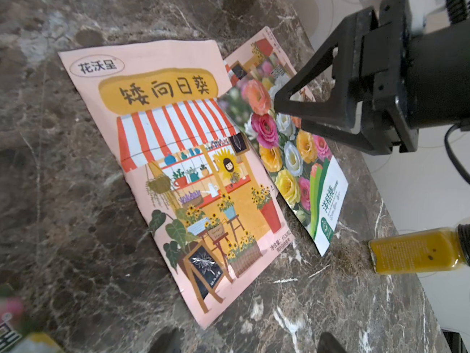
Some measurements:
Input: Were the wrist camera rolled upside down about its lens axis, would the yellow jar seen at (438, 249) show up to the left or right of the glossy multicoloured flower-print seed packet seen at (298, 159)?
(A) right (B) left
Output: (B) left
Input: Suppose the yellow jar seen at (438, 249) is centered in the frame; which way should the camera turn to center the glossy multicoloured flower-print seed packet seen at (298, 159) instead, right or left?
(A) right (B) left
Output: (B) left
